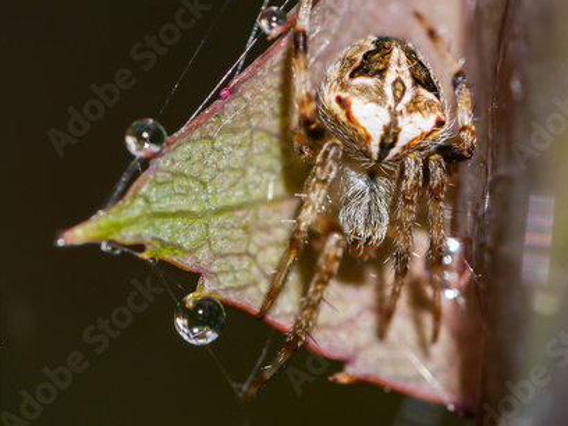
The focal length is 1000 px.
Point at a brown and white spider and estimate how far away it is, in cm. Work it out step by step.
Location: (369, 163)
Edges: (252, 393), (419, 17)
Span in the image = sqrt((419 - 252)**2 + (393 - 17)**2) = 411 px
Physical span ~ 1.7 cm
Depth = focal length * physical span / span in the image = 1000 * 1.7 / 411 = 4.1 cm
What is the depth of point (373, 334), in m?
0.04
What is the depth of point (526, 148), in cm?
3.3
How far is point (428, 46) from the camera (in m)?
0.04
